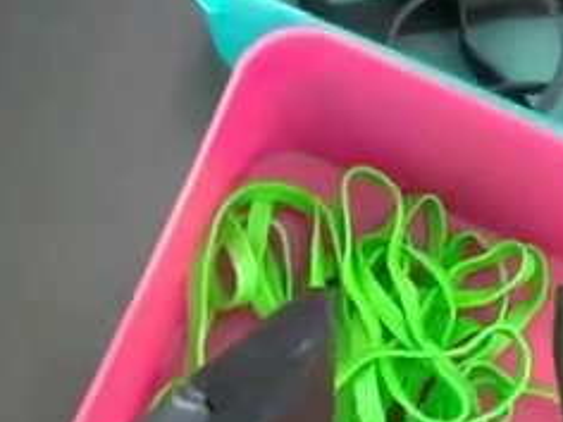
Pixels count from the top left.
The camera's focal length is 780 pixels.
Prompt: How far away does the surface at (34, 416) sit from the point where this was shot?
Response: 8.9 in

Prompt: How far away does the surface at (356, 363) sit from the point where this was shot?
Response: 8.3 in

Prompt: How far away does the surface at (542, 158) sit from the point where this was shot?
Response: 7.9 in

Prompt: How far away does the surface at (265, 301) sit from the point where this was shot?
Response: 8.5 in

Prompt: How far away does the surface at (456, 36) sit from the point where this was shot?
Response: 10.3 in

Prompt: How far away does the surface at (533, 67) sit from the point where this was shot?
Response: 10.3 in

